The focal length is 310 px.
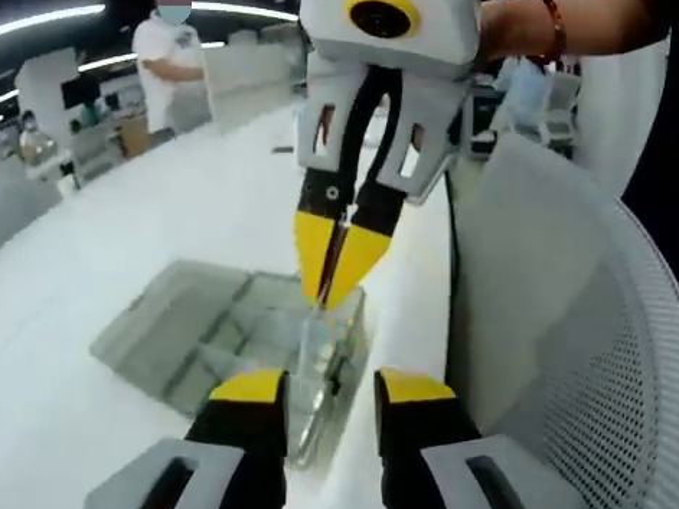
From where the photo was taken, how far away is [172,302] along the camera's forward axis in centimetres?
29.8

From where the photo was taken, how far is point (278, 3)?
12.009 ft

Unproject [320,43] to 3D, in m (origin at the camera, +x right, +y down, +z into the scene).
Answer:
(-0.007, -0.091, 0.110)

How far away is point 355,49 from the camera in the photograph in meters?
0.111

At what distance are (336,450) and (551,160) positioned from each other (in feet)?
1.071

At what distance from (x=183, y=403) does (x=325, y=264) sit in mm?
157

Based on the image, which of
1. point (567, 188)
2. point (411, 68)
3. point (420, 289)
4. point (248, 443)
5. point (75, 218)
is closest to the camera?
point (248, 443)

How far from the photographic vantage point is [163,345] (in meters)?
0.245

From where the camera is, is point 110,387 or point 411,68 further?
point 110,387

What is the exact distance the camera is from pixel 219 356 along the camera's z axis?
21.5 cm

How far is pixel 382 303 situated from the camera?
0.321 metres

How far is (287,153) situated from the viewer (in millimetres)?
779

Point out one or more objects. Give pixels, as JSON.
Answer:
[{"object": "clear dual guide fixture", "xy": [314, 345]}, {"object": "table", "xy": [39, 379]}]

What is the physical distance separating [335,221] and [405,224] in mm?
318

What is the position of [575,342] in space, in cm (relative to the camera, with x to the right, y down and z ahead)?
(15.8, 6.1, 15.4)

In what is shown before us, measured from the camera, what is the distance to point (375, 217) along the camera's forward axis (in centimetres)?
13.9

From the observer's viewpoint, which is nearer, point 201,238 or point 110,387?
point 110,387

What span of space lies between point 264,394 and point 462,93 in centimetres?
14.8
